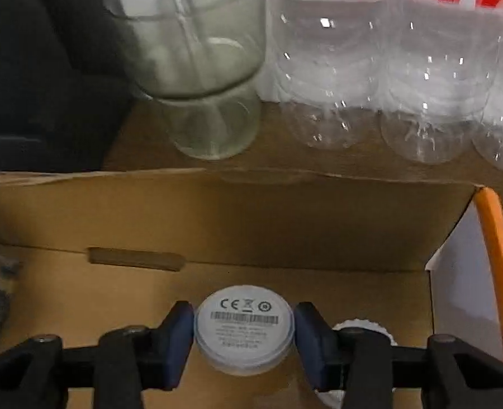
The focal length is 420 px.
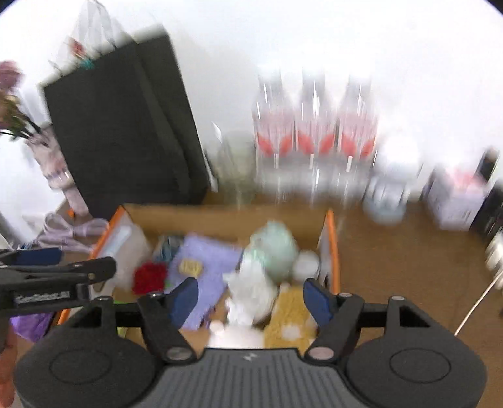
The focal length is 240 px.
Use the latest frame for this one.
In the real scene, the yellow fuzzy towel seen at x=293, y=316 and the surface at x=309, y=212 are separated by 138 mm, point to point.
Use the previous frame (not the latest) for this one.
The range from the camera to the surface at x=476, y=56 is 175 mm.
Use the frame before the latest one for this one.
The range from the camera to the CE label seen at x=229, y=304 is 139 mm.
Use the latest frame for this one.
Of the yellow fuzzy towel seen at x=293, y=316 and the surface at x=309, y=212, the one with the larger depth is the surface at x=309, y=212.
